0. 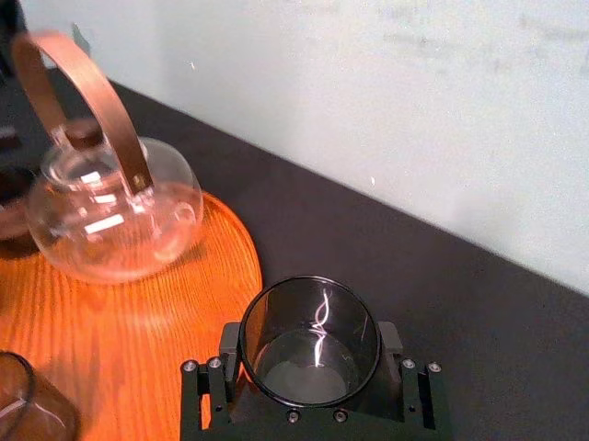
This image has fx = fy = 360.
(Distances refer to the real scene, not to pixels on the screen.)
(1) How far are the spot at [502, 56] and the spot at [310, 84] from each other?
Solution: 181 mm
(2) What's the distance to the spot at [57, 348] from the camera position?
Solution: 272 mm
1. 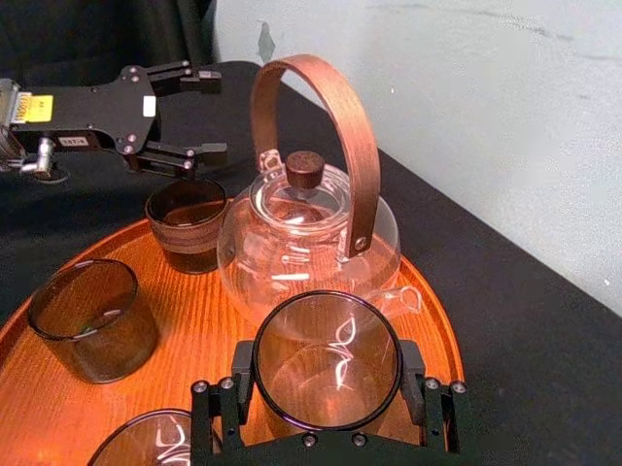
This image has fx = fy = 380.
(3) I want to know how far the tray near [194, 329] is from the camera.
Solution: 301 mm
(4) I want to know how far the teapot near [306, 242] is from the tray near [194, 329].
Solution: 123 mm
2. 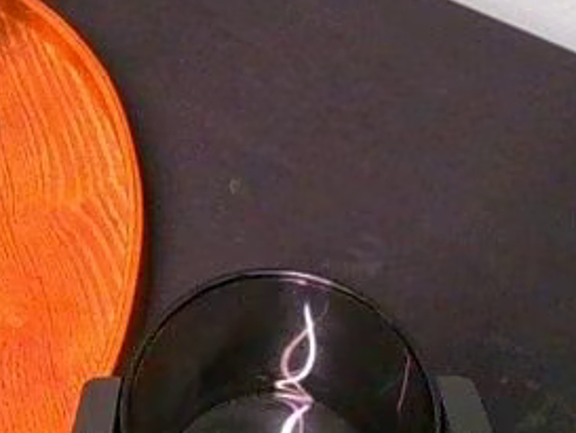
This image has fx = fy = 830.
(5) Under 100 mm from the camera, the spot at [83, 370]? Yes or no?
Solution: no
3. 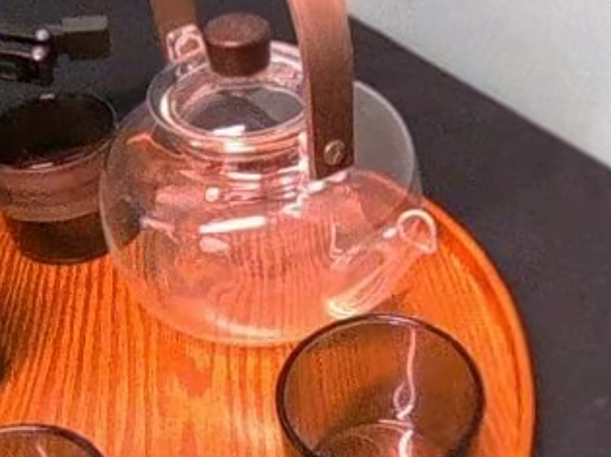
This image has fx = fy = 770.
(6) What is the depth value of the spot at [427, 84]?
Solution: 510 mm
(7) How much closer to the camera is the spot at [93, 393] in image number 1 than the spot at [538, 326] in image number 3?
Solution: 70 mm
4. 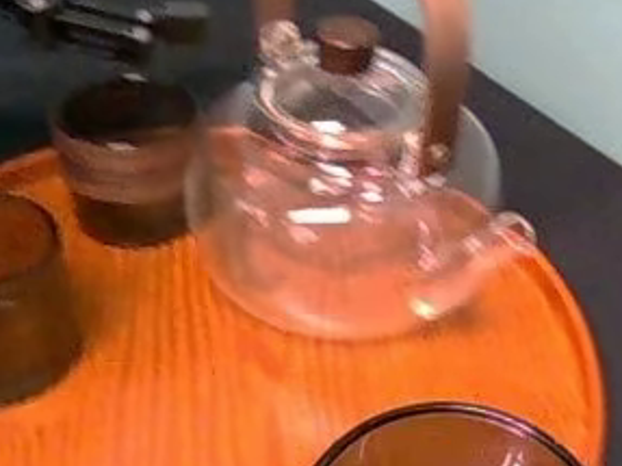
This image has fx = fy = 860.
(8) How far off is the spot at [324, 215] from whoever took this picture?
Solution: 346 mm
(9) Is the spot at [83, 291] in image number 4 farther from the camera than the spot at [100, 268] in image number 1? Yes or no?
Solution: yes
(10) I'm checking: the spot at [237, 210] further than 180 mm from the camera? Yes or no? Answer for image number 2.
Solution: yes
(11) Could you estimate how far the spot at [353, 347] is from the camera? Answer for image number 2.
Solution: 191 mm
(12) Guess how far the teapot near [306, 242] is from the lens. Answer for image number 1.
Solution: 250 mm
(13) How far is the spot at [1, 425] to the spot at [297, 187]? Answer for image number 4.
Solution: 149 mm
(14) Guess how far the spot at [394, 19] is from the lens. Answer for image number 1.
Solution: 416 mm
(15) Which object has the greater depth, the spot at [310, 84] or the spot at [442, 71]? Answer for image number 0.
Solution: the spot at [310, 84]
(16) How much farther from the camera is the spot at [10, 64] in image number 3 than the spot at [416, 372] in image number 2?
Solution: 165 mm
